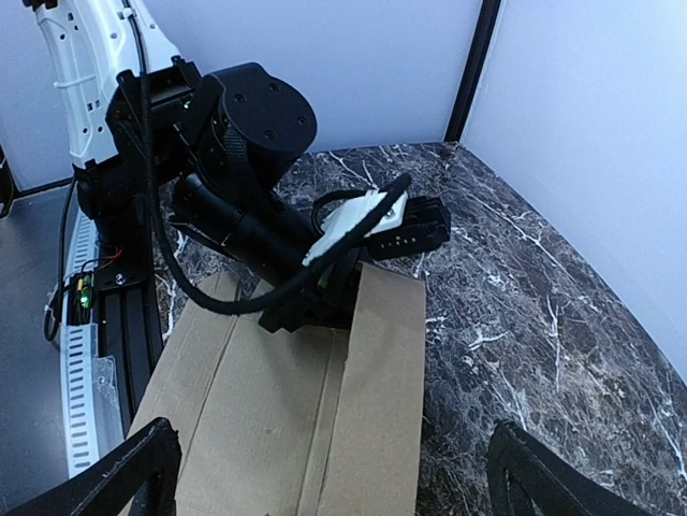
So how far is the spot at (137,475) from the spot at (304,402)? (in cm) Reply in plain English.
distance from the spot at (137,475) to the spot at (304,402) is roughly 21.6 centimetres
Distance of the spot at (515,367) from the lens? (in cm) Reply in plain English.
Looking through the camera, the spot at (515,367) is about 41.1 centimetres away.
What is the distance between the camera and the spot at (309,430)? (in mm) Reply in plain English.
The spot at (309,430) appears at a camera distance of 260 millimetres.
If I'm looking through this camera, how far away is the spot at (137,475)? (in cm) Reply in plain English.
The distance from the camera to the spot at (137,475) is 7.0 centimetres.
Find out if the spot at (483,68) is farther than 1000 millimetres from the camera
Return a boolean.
False
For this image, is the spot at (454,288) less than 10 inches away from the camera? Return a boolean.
False
